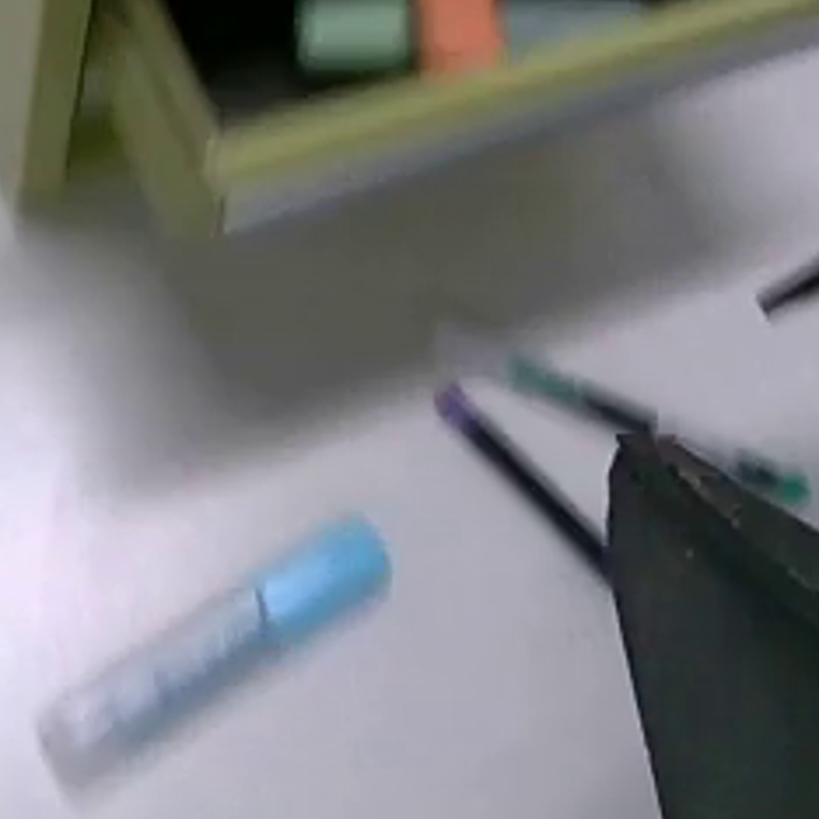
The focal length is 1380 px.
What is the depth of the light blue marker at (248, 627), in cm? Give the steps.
Actual size ~ 11.8 cm
Endpoints: (49, 758), (380, 542)
Apparent size = sqrt((380 - 49)**2 + (758 - 542)**2) = 395 px
Distance from the camera = focal length * actual size / apparent size = 1380 * 11.8 / 395 = 41.2 cm
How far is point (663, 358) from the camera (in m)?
0.493
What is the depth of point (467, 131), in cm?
35.2
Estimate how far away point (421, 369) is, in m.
0.470
